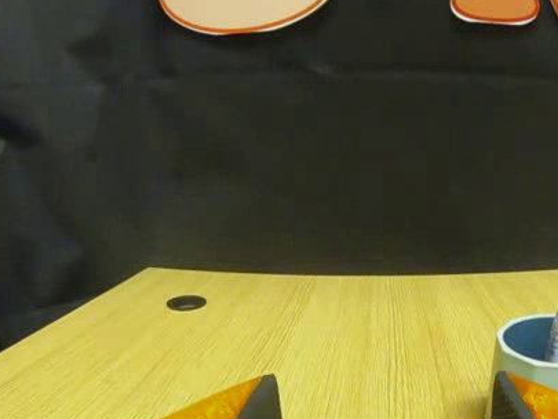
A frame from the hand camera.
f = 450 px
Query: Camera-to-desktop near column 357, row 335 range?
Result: 48.3 centimetres
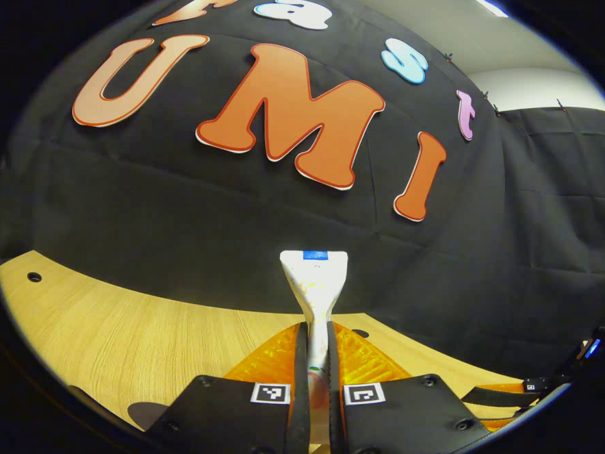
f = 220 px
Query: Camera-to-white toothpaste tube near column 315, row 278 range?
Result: 13.3 centimetres
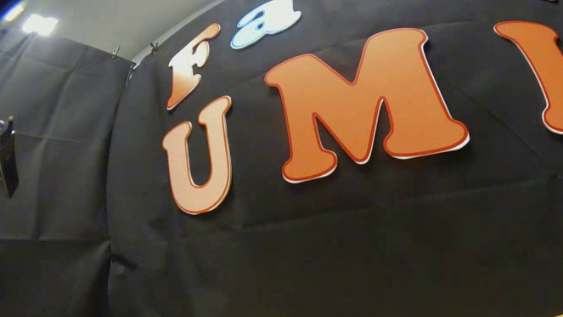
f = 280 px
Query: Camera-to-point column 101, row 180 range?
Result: 84.0 centimetres
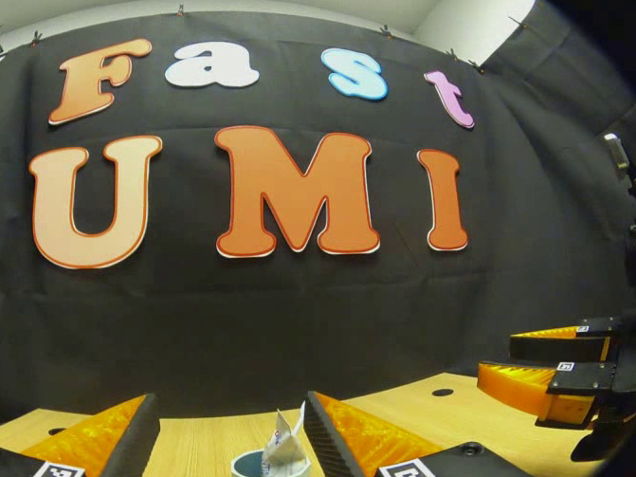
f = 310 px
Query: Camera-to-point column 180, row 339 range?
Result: 55.5 centimetres
